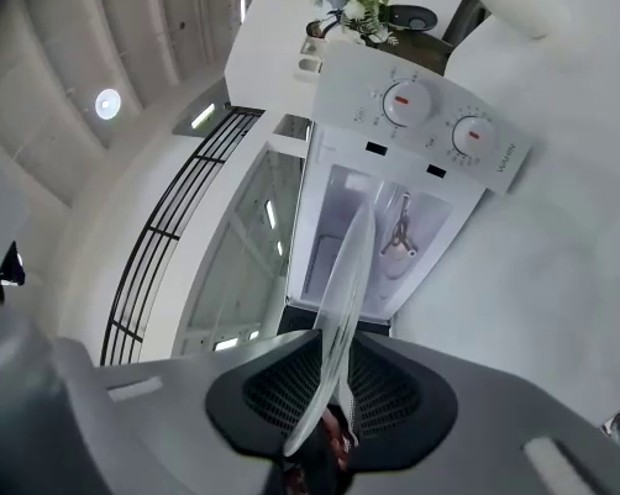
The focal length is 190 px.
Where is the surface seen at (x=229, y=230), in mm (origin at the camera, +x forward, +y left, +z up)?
(2826, 1252, 262)

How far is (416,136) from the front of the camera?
5.72 inches

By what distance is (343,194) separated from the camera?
0.510 m

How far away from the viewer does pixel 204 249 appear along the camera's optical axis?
2.332 m

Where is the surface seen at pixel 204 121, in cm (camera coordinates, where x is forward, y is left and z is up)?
(335.9, 233.9, 263.9)

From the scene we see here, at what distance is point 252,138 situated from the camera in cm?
297.4

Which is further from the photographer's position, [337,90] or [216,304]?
[216,304]

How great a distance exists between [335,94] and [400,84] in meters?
0.058

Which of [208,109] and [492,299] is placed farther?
[208,109]

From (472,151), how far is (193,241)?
2.801 metres

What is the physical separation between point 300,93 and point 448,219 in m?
3.276

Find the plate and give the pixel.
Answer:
(342, 290)

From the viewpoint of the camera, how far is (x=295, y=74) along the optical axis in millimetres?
2133

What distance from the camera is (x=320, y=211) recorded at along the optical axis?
0.829 ft

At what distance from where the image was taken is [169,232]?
2522 millimetres

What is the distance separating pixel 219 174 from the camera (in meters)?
2.687

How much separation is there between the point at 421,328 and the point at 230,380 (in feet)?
1.157

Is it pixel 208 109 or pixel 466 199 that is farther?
pixel 208 109
